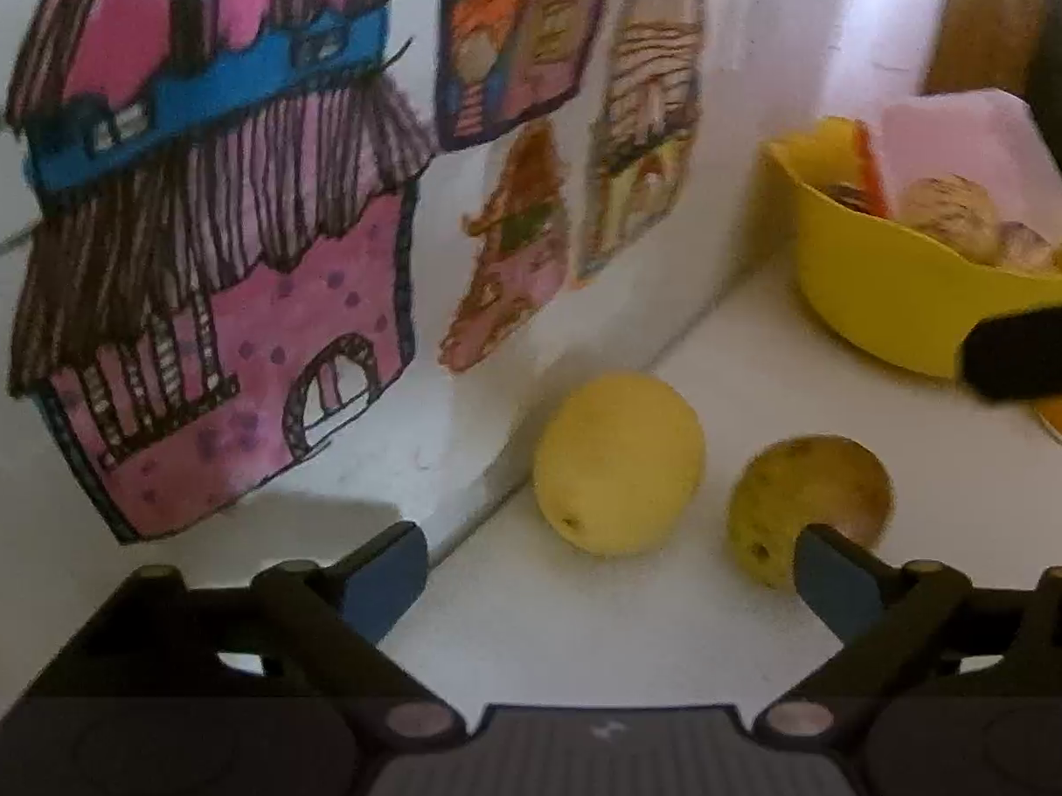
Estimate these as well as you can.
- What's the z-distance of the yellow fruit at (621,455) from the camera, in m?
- About 0.19 meters
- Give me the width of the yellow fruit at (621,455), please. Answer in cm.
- About 5 centimeters
